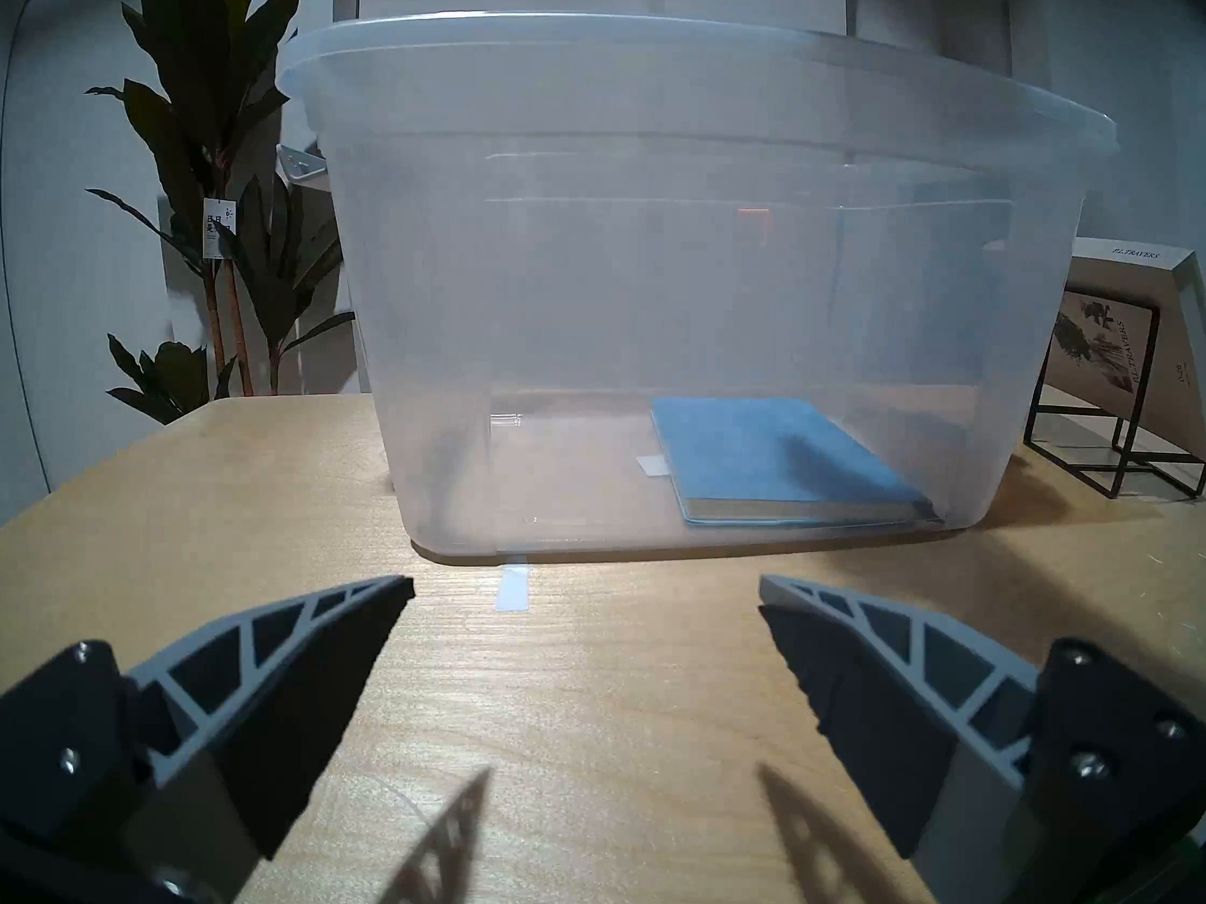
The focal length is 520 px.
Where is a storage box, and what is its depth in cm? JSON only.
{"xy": [661, 205], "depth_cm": 19.9}
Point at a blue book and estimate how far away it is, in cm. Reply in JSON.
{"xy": [780, 462], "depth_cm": 25.1}
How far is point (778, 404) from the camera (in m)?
0.239
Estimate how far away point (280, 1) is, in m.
0.818
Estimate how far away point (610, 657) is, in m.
0.202
